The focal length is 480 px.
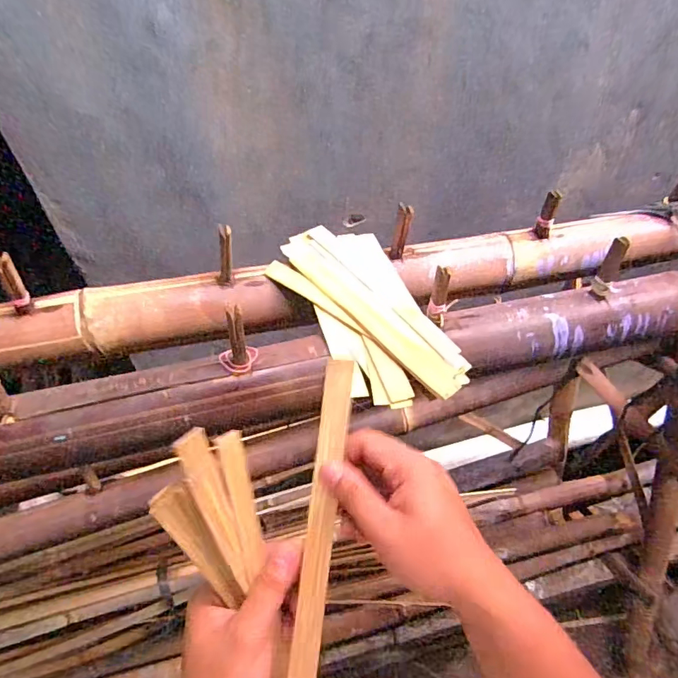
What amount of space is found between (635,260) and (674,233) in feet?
0.175

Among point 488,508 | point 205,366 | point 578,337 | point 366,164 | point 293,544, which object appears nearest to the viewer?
point 293,544

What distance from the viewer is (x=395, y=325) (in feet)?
1.473

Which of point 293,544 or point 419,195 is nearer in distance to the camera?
point 293,544

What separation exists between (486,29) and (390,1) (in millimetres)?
128

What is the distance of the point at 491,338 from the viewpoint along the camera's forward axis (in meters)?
0.465

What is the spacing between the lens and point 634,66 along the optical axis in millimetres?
685

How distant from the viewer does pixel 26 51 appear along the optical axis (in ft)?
1.751

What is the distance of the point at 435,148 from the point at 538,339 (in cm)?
36.3

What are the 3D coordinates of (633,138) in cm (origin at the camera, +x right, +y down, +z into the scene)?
(47.1, -31.7, 77.7)

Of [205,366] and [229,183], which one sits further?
[229,183]

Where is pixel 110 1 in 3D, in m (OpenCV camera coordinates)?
(-0.227, -0.334, 0.521)

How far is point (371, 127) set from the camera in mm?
674

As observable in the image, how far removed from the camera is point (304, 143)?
2.200 ft

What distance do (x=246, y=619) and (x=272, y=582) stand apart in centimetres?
2.7

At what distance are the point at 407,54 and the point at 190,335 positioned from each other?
1.427 feet

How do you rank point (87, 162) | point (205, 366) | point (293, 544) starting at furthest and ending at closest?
1. point (87, 162)
2. point (205, 366)
3. point (293, 544)

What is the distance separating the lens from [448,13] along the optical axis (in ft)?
1.943

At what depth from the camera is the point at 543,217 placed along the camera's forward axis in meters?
0.559

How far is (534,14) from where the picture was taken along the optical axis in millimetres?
612

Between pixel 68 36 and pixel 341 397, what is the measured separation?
48.9cm

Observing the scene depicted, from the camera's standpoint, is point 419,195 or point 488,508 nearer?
point 419,195

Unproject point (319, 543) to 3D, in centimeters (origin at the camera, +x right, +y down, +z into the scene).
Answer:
(-1.3, 14.5, 32.6)
